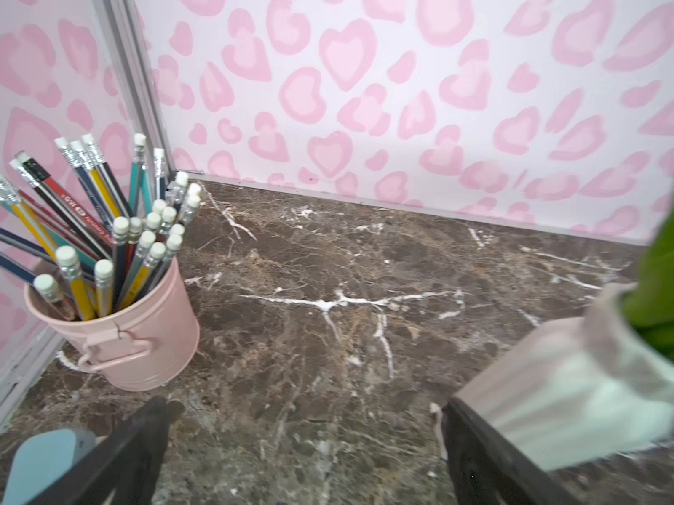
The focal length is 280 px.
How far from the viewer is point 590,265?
0.461 metres

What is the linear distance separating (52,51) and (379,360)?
1.518 feet

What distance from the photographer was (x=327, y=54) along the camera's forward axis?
37.4 centimetres

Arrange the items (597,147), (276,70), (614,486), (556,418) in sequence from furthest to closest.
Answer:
(597,147)
(276,70)
(614,486)
(556,418)

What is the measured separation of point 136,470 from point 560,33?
0.522 metres

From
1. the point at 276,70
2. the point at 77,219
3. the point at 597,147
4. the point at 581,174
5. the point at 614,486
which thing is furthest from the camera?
the point at 581,174

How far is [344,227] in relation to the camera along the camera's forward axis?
0.431 metres

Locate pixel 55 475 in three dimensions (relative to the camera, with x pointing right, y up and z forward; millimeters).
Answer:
(-164, -122, 146)

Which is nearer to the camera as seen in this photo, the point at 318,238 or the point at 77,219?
the point at 77,219

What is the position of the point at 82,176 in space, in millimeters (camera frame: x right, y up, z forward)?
(-180, 50, 179)

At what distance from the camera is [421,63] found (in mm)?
383

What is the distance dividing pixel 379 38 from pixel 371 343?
0.349m

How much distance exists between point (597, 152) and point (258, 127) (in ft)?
1.651

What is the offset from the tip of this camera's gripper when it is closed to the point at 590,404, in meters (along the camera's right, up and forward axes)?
(0.121, -0.012, 0.044)

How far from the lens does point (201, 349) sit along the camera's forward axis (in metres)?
0.272

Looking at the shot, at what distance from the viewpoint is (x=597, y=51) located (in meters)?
0.378

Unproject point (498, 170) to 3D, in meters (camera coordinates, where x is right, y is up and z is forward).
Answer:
(0.249, 0.121, 0.479)

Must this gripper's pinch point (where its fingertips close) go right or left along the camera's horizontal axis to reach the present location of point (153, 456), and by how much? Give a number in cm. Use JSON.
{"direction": "left", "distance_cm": 4.4}

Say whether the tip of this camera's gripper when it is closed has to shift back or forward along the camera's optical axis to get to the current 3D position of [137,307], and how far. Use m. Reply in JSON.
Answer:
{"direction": "forward", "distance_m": 0.078}

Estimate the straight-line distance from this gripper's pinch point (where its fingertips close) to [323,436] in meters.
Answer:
0.180

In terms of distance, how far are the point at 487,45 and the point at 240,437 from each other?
0.487 m

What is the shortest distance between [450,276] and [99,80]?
0.518 metres

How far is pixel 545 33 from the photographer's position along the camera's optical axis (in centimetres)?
36.5

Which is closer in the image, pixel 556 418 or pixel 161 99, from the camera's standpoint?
pixel 556 418

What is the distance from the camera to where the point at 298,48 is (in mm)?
369

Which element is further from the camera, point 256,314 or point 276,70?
point 276,70

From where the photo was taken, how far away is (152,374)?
22.6 centimetres
